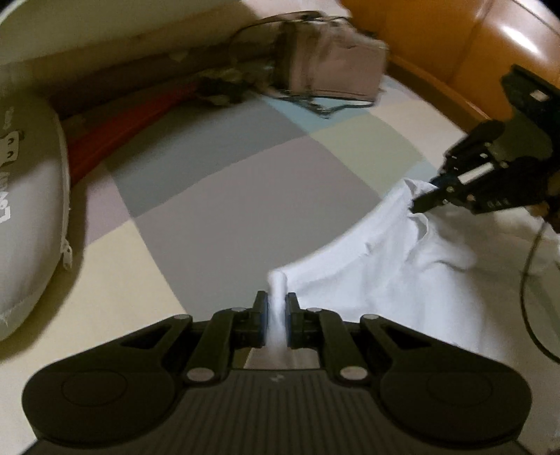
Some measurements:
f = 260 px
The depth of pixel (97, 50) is 21 centimetres.
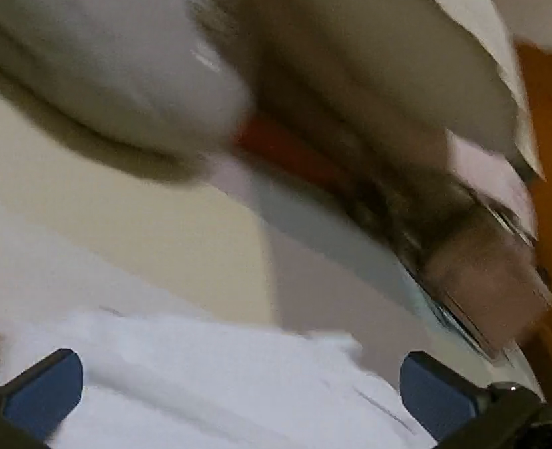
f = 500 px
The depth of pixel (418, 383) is 13 centimetres.
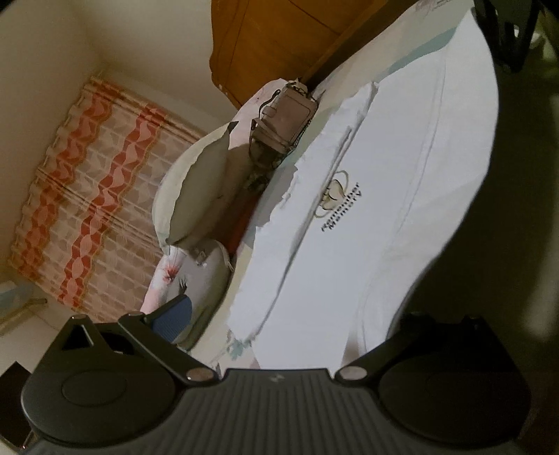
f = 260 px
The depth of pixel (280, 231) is 46 centimetres.
